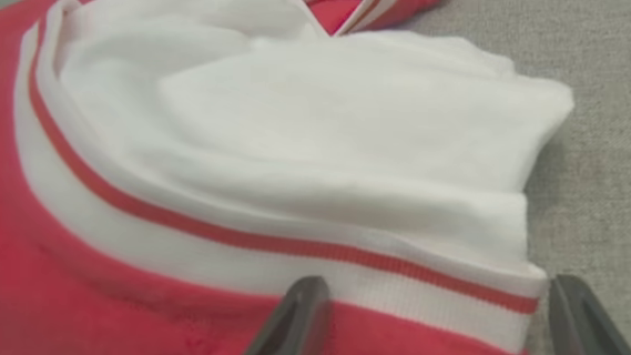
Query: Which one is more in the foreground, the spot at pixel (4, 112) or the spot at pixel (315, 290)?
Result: The spot at pixel (315, 290).
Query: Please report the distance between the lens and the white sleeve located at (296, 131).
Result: 11.8 cm.
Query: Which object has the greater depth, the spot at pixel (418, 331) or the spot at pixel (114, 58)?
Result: The spot at pixel (114, 58).
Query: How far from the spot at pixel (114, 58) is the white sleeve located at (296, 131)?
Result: 4.5 cm.
